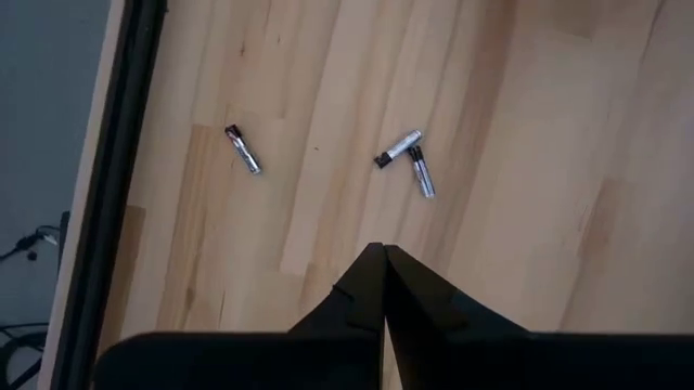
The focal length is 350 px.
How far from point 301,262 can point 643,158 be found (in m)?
0.31

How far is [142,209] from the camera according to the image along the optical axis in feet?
0.93

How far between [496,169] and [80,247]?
0.34 metres

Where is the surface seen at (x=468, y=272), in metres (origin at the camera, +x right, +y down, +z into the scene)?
(0.103, 0.063, 0.301)

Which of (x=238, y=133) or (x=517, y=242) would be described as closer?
(x=238, y=133)

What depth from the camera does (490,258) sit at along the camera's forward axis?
0.30m

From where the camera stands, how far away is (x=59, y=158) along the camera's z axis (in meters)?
1.09

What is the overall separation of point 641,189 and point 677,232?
0.05 metres

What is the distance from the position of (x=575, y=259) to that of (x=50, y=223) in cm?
141.1

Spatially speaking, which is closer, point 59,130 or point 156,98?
point 156,98

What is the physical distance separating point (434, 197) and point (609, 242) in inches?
6.39

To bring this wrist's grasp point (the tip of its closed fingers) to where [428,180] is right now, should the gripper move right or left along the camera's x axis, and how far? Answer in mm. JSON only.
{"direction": "right", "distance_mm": 54}

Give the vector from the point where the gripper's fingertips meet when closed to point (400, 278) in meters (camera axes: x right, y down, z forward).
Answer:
(0.002, -0.001, -0.029)

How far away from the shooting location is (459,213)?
0.30 metres

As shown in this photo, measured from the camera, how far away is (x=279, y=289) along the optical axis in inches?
11.61

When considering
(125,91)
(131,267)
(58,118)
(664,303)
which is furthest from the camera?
(58,118)

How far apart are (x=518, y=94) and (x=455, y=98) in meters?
0.05

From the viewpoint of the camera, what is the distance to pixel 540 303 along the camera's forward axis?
307mm

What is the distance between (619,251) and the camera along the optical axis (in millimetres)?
306

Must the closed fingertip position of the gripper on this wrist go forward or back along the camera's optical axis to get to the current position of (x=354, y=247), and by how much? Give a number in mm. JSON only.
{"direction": "forward", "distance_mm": 185}

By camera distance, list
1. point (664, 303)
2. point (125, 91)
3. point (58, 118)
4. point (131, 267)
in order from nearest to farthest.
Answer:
point (125, 91)
point (131, 267)
point (664, 303)
point (58, 118)

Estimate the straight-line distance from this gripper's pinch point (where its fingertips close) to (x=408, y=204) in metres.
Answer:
0.19

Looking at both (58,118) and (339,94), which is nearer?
(339,94)

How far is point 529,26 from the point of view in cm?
28.5

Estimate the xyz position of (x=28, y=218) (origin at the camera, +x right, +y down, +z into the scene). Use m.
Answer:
(-1.025, 0.062, 1.110)

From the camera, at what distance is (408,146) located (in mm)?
284

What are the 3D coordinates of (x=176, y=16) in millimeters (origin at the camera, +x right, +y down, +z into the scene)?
(-136, -143, 273)
